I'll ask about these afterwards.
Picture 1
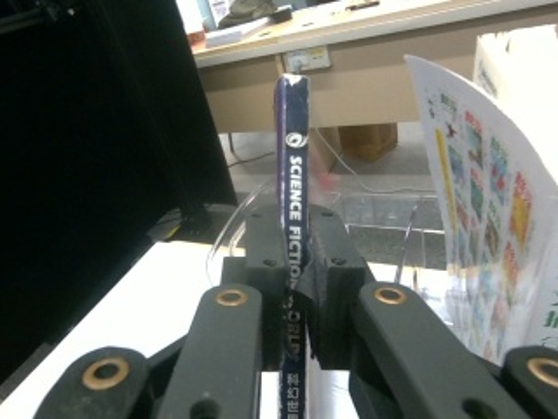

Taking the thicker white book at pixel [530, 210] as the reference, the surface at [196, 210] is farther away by 5.1 feet.
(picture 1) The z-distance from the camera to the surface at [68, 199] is 4.3 feet.
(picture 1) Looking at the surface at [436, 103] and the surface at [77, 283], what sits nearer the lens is the surface at [436, 103].
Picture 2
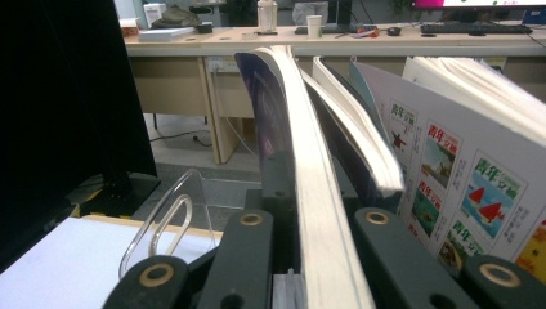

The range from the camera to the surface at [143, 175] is 5.3 feet.
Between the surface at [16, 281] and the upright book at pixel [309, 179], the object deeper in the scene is the surface at [16, 281].
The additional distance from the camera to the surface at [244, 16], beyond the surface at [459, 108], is 13.0 feet.
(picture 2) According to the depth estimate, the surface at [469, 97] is 0.4 feet from the camera.
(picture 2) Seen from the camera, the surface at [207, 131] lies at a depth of 7.2 feet.
